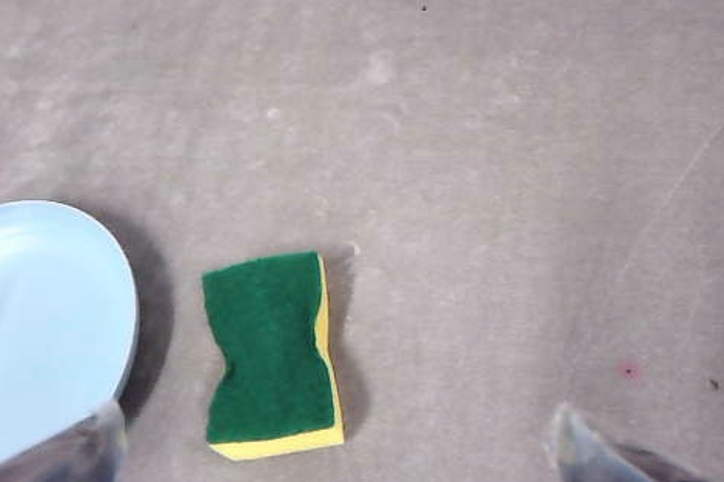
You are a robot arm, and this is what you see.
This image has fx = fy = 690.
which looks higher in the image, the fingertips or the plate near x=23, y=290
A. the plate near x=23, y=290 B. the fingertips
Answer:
A.
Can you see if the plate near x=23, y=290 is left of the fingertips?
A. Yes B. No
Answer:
A.
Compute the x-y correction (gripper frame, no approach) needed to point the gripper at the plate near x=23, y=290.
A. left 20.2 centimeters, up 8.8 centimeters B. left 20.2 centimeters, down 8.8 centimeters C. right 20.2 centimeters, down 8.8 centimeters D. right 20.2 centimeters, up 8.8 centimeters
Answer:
B.
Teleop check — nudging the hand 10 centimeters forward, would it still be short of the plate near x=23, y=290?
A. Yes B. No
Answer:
A.
